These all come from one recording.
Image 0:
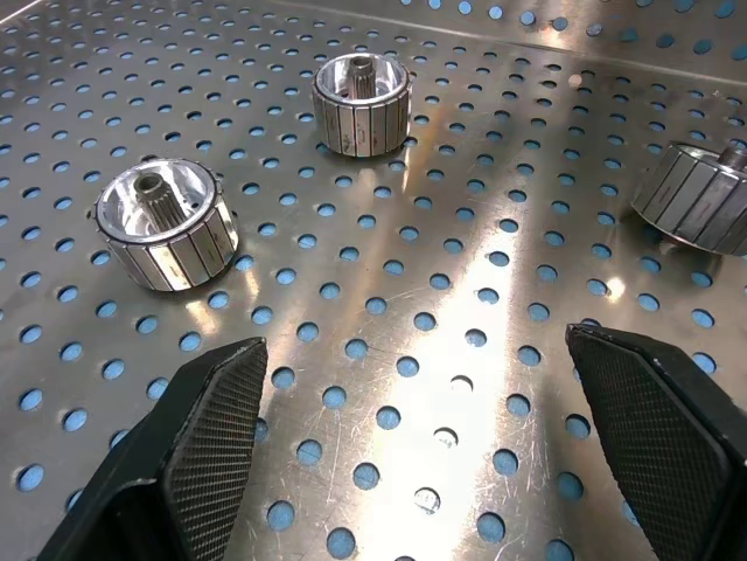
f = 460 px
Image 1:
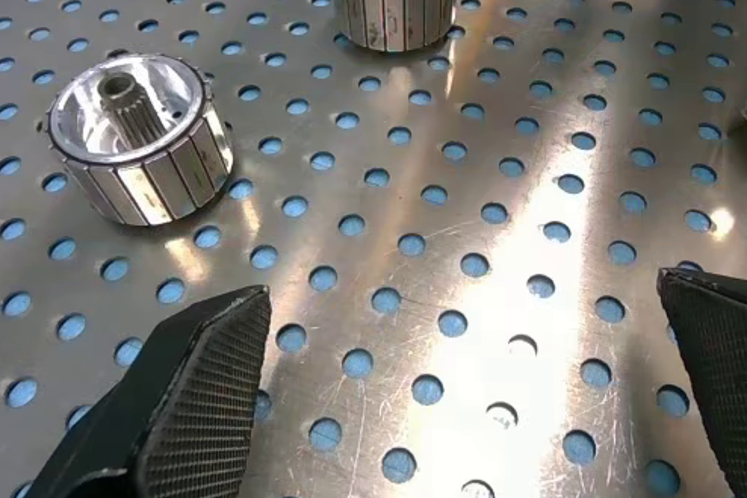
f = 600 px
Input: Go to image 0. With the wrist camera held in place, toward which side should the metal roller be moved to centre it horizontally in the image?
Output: right
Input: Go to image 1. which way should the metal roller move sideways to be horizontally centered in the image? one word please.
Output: right
